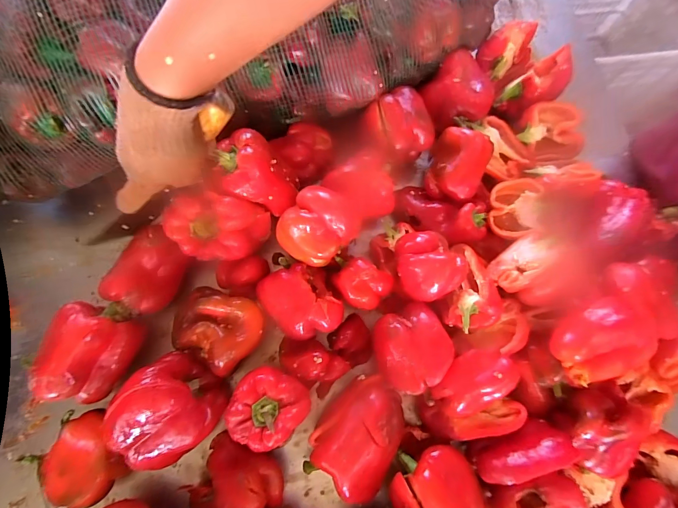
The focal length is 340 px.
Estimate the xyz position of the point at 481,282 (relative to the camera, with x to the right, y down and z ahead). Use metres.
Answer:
(0.176, 0.035, 0.422)

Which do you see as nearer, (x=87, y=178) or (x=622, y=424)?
(x=622, y=424)

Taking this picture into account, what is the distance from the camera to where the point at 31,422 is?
0.447m

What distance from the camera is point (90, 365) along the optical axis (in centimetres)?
39.6

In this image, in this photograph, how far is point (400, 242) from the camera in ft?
1.502

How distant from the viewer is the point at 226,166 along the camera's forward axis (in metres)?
0.426

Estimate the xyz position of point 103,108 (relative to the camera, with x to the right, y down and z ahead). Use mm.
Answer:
(-274, -170, 399)

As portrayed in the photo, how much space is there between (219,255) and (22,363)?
0.309 metres

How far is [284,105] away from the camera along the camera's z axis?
500 mm

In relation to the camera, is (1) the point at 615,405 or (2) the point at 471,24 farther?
(2) the point at 471,24

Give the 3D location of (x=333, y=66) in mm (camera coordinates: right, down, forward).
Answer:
(-7, -262, 479)

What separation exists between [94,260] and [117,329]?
0.153m

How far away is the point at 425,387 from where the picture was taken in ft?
1.359

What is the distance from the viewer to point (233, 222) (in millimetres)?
419

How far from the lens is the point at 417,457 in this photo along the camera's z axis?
1.438 ft

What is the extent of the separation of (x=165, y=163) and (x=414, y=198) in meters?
0.354

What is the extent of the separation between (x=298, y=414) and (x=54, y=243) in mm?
446

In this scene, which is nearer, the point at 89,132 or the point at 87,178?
the point at 89,132

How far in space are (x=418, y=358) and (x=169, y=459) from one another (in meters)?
0.304

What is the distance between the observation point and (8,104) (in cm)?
40.2

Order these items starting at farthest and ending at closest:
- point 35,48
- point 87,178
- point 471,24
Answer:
1. point 471,24
2. point 87,178
3. point 35,48

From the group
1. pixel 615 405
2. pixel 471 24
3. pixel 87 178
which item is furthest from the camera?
pixel 471 24

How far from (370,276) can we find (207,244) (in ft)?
0.706
